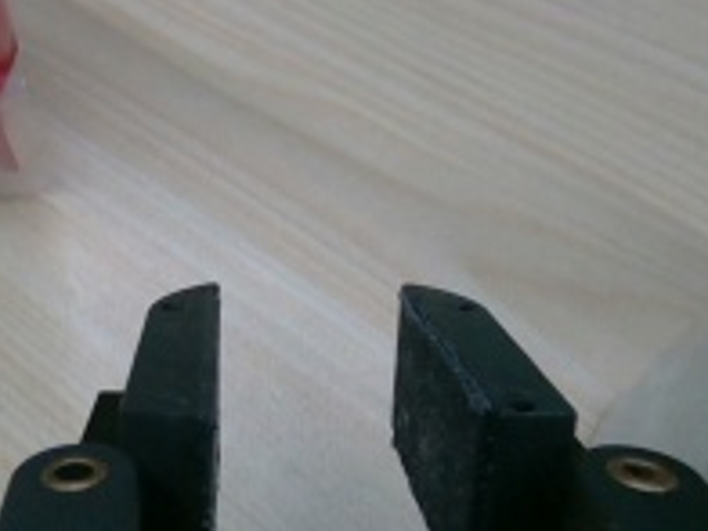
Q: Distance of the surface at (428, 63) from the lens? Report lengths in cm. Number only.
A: 25.1
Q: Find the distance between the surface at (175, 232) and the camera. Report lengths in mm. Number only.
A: 193
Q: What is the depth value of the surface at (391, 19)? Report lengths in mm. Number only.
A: 263
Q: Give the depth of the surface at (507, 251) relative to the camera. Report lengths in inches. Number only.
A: 8.2
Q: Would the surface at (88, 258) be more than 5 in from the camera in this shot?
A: yes
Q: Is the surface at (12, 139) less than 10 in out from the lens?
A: yes
